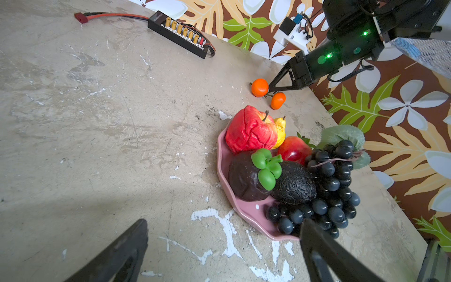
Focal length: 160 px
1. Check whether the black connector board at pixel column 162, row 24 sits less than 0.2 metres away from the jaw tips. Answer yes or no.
no
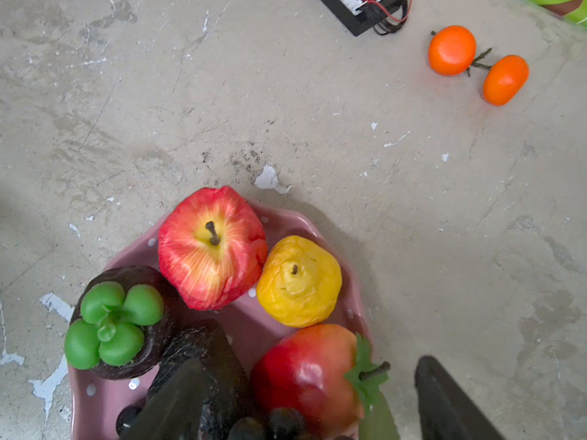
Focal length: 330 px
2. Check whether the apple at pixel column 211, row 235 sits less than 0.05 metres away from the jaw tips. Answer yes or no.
no
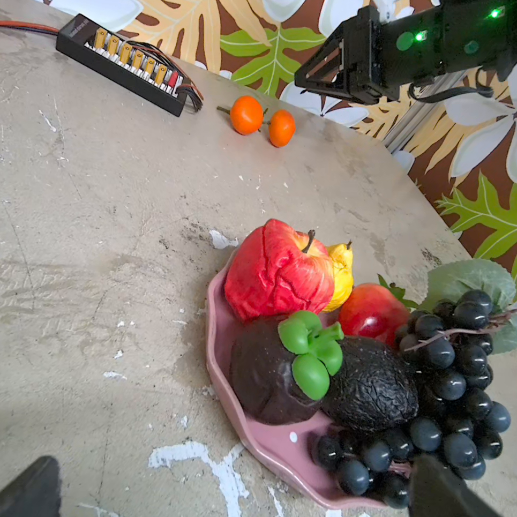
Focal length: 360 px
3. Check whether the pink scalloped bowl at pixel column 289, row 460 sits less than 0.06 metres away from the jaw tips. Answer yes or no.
no
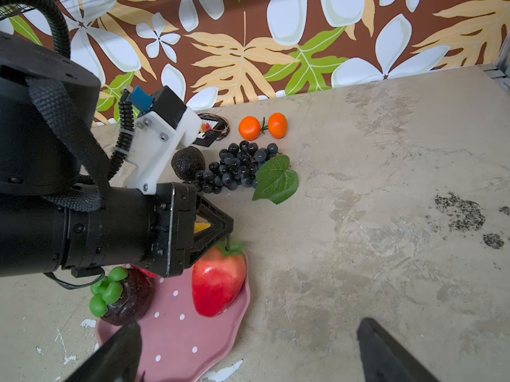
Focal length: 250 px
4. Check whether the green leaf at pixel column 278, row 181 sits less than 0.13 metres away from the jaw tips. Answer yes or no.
no
